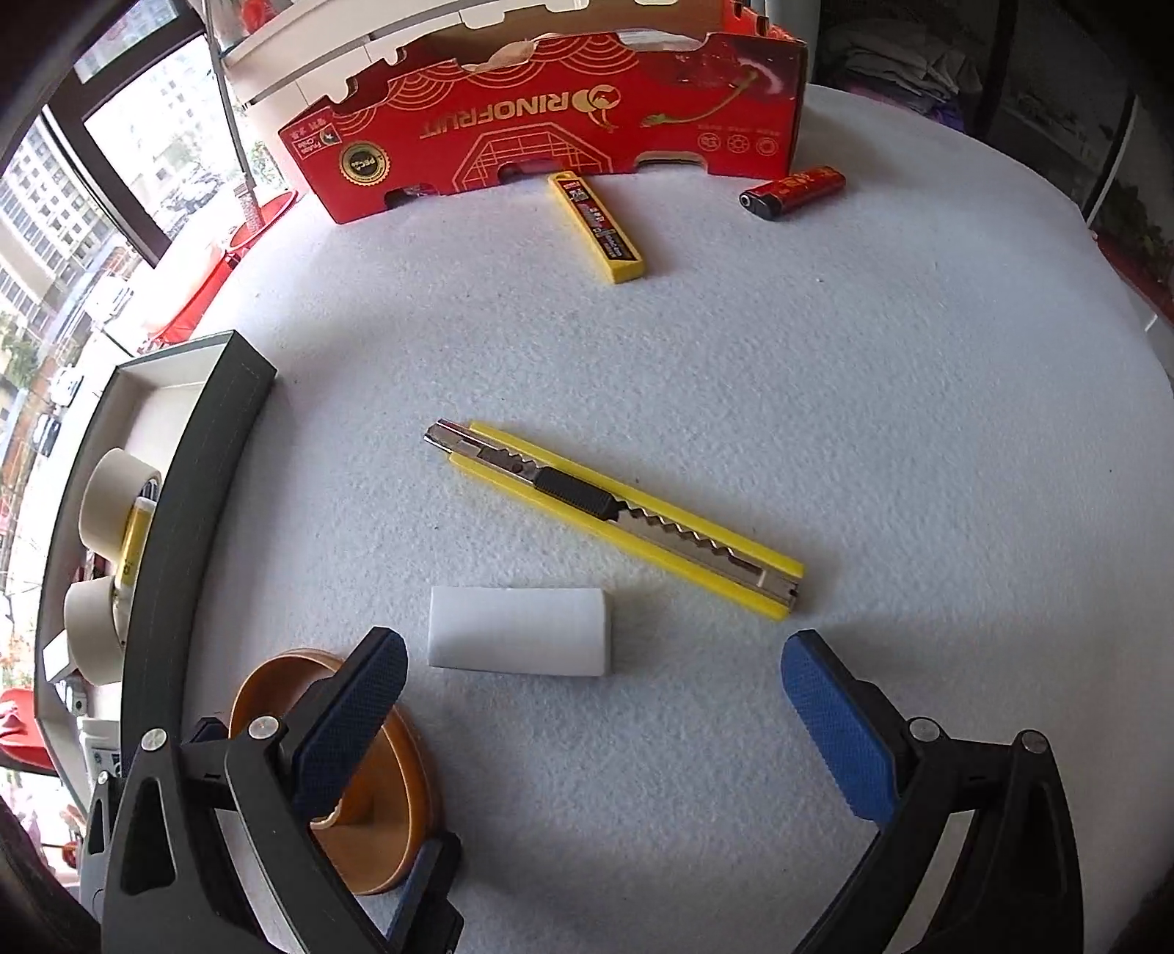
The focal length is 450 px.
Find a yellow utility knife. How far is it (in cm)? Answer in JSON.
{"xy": [642, 525], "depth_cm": 12.2}
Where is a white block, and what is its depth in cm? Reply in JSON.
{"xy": [478, 627], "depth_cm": 11.8}
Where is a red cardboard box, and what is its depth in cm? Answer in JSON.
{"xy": [462, 124], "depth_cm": 16.9}
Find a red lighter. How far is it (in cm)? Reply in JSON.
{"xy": [780, 197], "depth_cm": 16.7}
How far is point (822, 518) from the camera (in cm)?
12.3
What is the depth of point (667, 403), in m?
0.144
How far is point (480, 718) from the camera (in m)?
0.116
